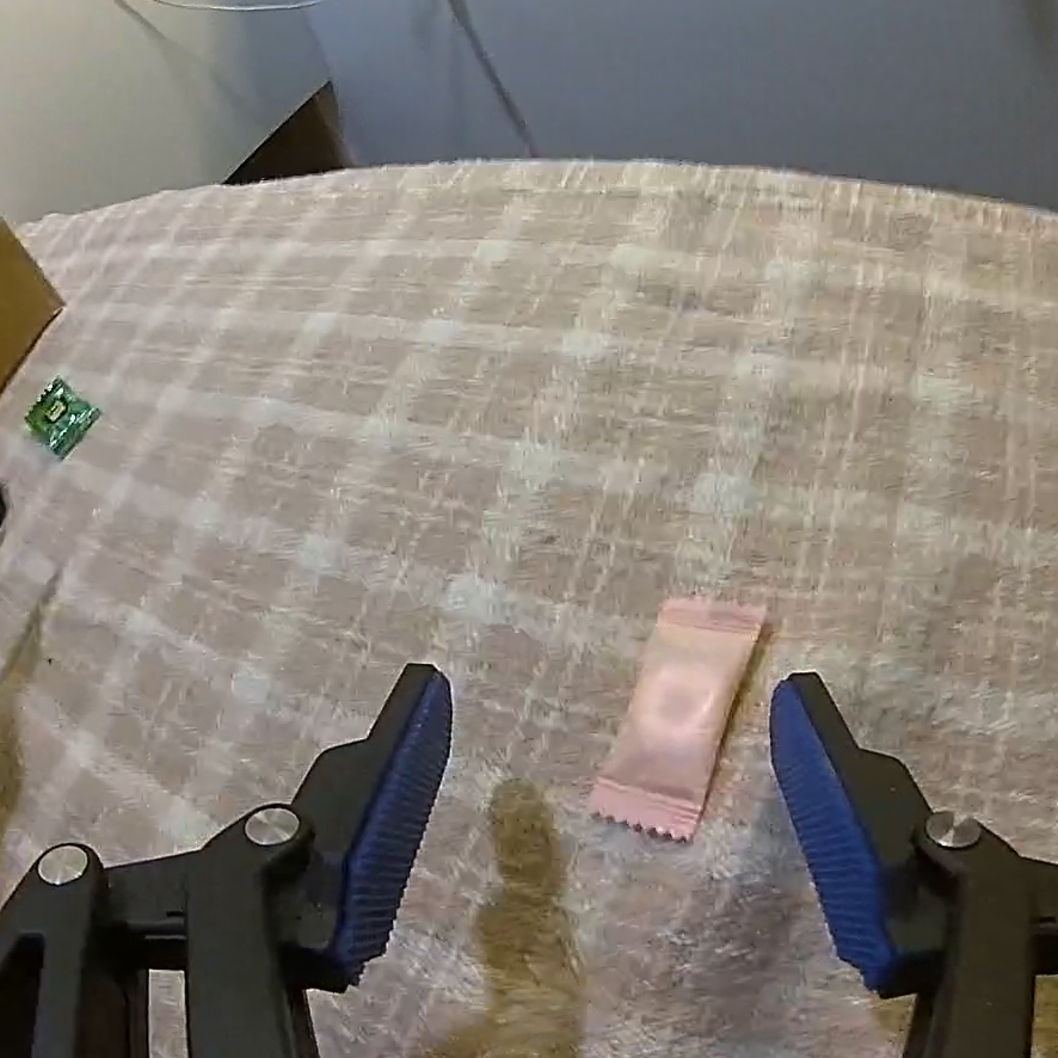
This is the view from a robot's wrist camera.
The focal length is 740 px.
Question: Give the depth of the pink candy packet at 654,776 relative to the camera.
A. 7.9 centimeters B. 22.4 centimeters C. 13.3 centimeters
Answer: C

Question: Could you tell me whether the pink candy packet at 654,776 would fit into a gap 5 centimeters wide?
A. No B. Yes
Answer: B

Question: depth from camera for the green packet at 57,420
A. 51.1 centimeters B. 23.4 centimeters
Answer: B

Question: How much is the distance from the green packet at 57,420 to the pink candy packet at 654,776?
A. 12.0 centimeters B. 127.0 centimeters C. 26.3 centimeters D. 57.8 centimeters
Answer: C

